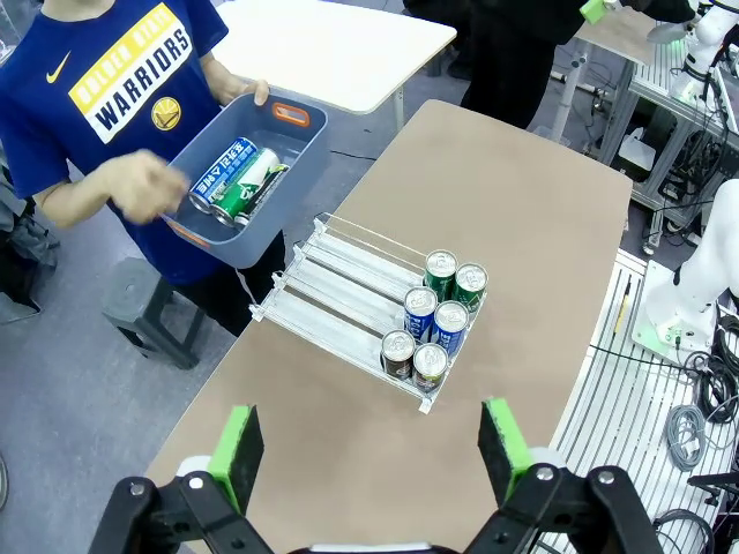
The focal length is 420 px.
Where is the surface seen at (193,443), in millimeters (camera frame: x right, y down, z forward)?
(-328, 302, 676)

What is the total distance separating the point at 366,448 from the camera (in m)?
0.660

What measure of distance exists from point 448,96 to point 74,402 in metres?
2.730

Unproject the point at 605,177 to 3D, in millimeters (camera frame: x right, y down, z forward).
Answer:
(585, -256, 905)

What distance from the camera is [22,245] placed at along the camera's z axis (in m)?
1.710

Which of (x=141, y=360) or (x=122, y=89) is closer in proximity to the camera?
(x=122, y=89)

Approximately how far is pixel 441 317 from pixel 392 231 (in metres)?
0.307

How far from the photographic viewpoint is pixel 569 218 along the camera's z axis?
851 mm

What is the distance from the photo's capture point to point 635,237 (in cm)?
181.0

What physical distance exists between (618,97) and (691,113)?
0.701 m

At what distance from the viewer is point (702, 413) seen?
71.7 centimetres

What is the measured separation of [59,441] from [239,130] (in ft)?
6.035

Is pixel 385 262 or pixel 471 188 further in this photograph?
pixel 471 188

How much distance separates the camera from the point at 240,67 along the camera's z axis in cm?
125.5

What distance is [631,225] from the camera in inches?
72.91

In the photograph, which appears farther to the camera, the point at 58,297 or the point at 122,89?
the point at 58,297

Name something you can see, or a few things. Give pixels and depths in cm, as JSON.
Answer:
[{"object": "cans", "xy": [423, 311], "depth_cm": 61.9}]

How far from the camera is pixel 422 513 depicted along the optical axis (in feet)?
1.972
